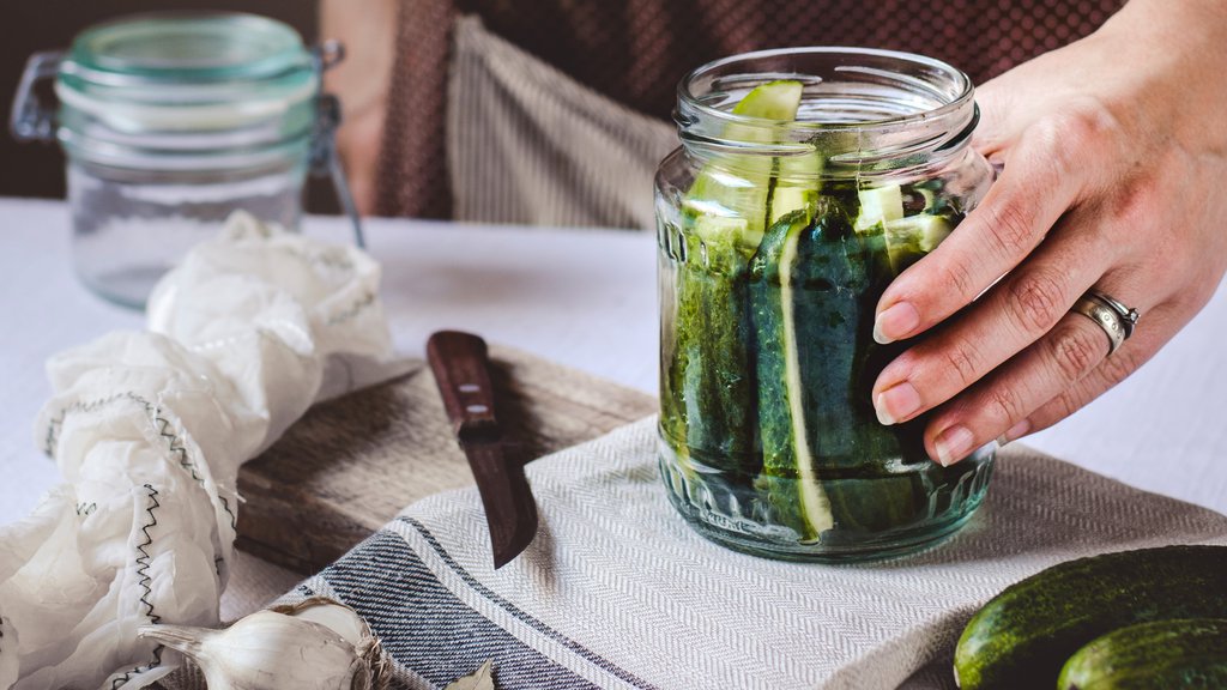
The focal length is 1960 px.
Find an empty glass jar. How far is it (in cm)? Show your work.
Location: (180, 135)
Edge pixels: (68, 187), (339, 56)
Apparent span = √((339 - 68)² + (187 - 56)²) = 301 px
True span ≈ 12.0 cm
Depth = focal length · true span / apparent span = 1960 · 12.0 / 301 = 78.1 cm
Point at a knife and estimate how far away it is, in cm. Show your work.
Location: (482, 441)
Edge pixels: (446, 331), (519, 551)
Apparent span = √((519 - 446)² + (551 - 331)²) = 232 px
True span ≈ 7.4 cm
Depth = focal length · true span / apparent span = 1960 · 7.4 / 232 = 62.5 cm
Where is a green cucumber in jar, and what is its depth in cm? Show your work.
Location: (720, 297)
Edge pixels: (702, 462), (757, 88)
Apparent span = √((757 - 702)² + (462 - 88)²) = 378 px
True span ≈ 10.4 cm
Depth = focal length · true span / apparent span = 1960 · 10.4 / 378 = 53.9 cm
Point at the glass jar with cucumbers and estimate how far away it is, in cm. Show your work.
Location: (807, 298)
Edge pixels: (791, 556), (817, 48)
Apparent span = √((817 - 791)² + (556 - 48)²) = 509 px
True span ≈ 13.8 cm
Depth = focal length · true span / apparent span = 1960 · 13.8 / 509 = 53.1 cm
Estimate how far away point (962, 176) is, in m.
0.539
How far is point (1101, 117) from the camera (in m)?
0.549
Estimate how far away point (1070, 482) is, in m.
0.594
